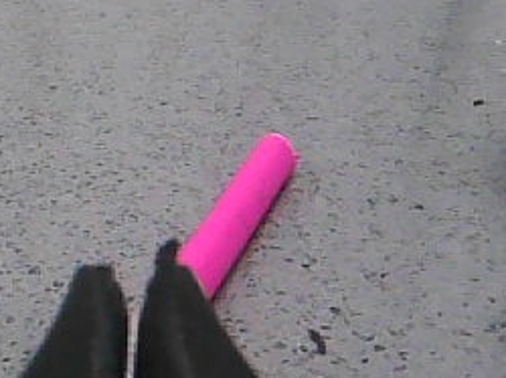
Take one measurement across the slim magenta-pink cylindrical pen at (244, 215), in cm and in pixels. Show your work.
True span ≈ 1.6 cm
Edge pixels: (219, 197), (260, 227)
Span in pixels = sqrt((260 - 219)^2 + (227 - 197)^2) = 51 px
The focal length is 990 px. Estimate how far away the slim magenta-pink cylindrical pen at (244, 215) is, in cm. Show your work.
Depth = focal length * true span / span in pixels = 990 * 1.6 / 51 = 31.1 cm
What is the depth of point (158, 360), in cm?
9.0
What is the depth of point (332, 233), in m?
0.32
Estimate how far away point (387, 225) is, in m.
0.33
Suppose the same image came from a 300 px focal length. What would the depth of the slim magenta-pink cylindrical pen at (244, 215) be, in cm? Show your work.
Depth = focal length * true span / span in pixels = 300 * 1.6 / 51 = 9.4 cm
